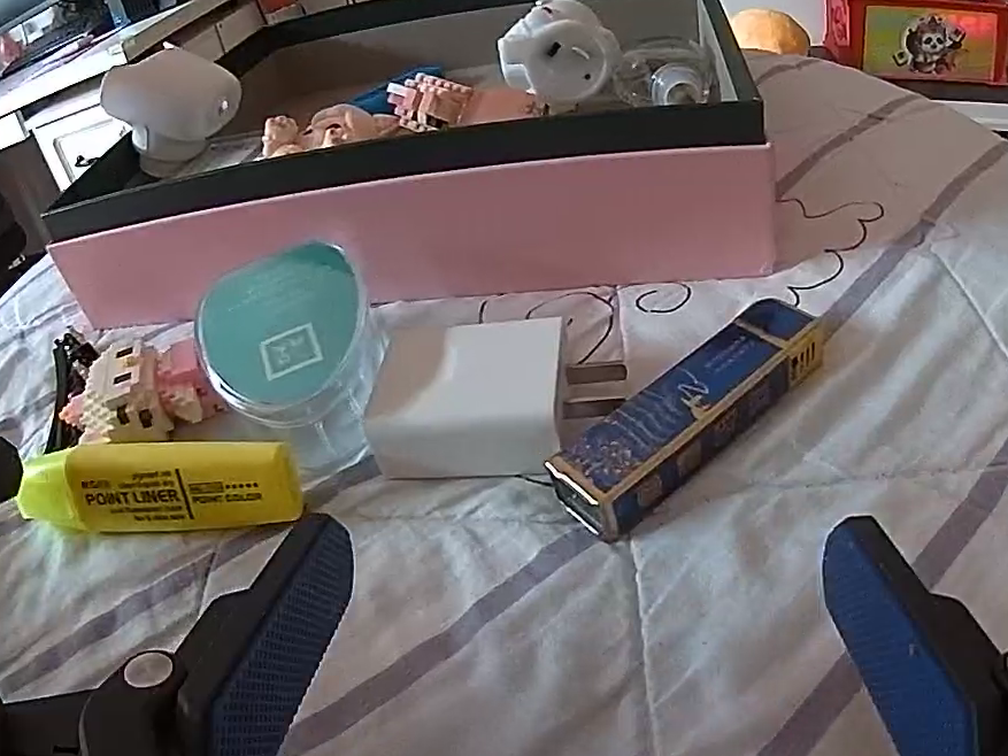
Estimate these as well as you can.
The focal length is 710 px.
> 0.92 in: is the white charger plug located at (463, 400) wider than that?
yes
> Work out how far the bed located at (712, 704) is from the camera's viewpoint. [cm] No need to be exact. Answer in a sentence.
Measured from the camera, the bed located at (712, 704) is 12 cm away.
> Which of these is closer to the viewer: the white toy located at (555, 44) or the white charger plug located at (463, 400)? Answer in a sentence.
Of the white toy located at (555, 44) and the white charger plug located at (463, 400), the one in front from the camera's view is the white charger plug.
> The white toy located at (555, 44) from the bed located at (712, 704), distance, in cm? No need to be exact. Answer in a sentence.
The bed located at (712, 704) lies at a distance from the white toy located at (555, 44) of about 27 cm.
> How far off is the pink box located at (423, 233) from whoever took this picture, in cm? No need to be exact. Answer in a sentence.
The pink box located at (423, 233) appears at a camera distance of 21 cm.
